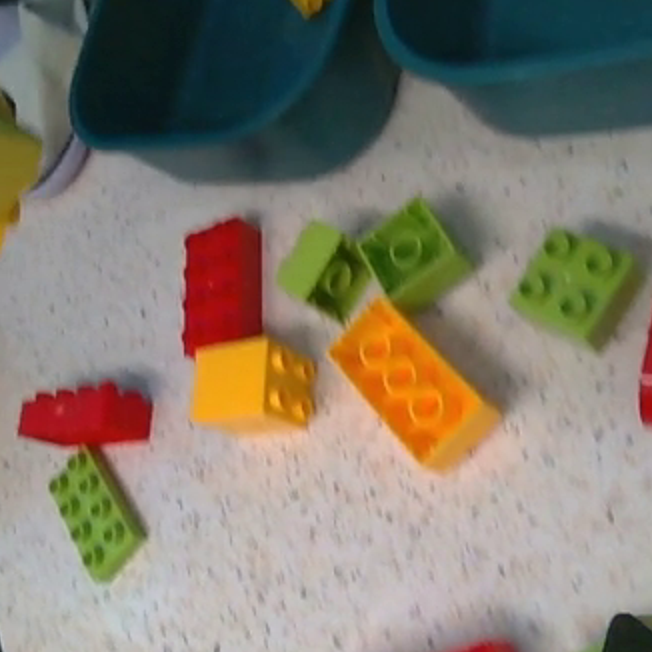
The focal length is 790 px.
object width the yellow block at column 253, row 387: 4.9 cm
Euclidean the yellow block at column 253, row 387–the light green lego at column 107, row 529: 11.1 cm
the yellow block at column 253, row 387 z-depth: 31.2 cm
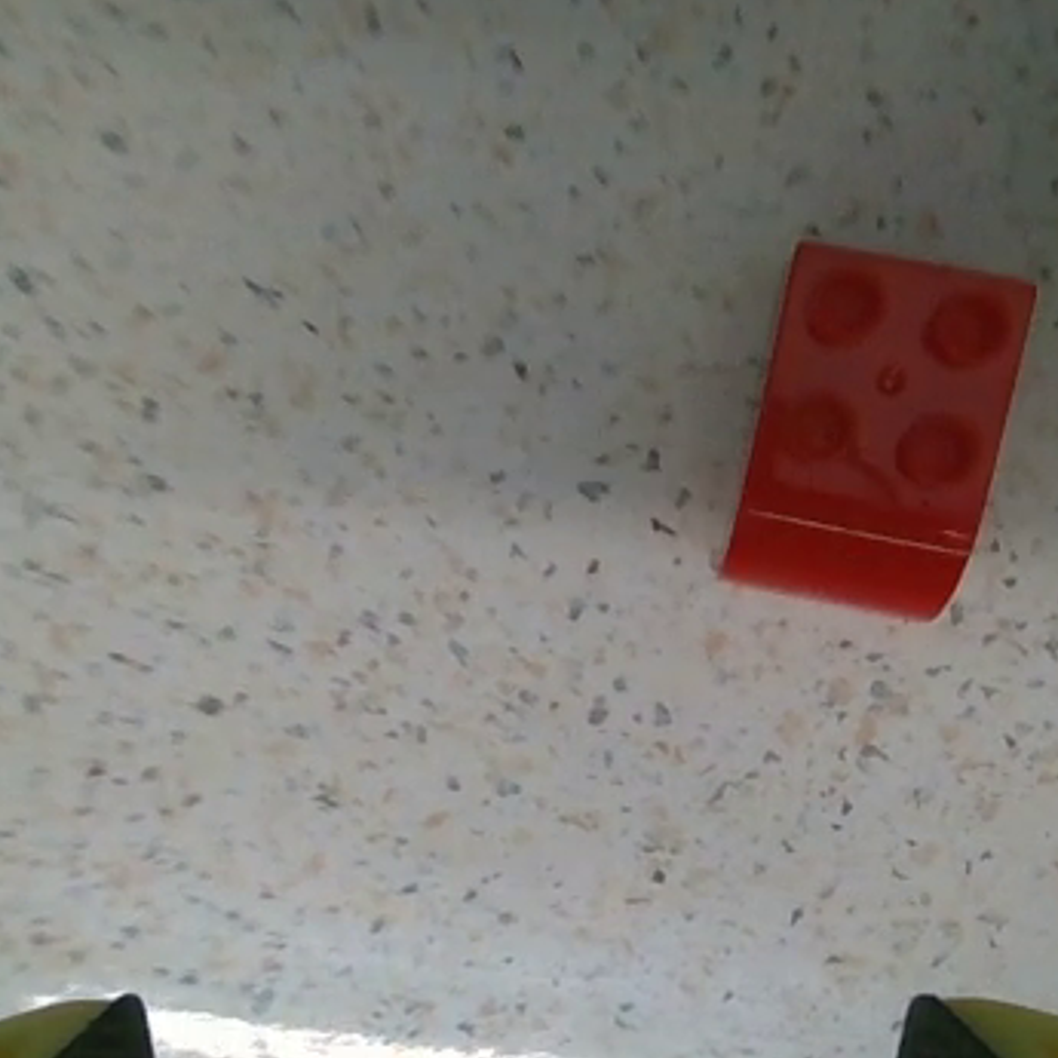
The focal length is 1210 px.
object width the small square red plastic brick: 3.1 cm
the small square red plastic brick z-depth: 15.8 cm
